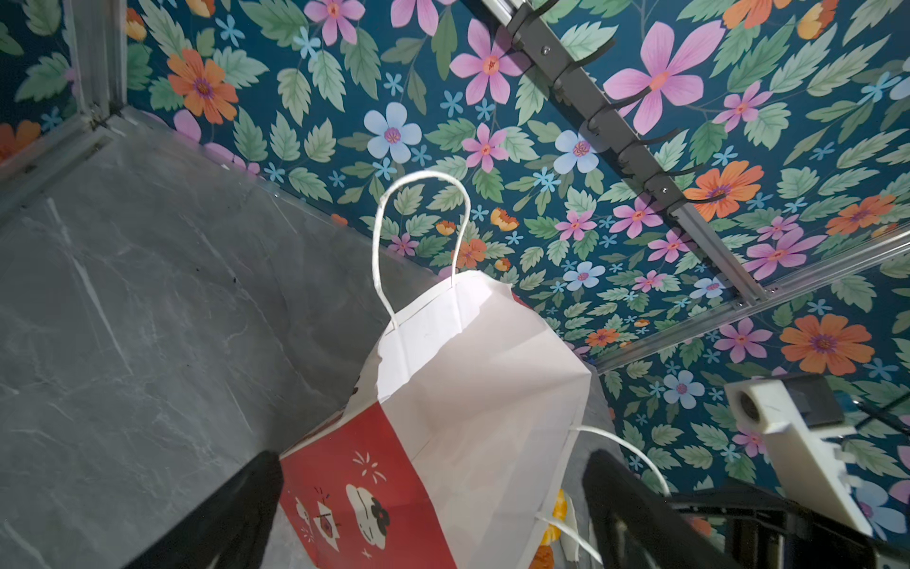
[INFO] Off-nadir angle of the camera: 54 degrees
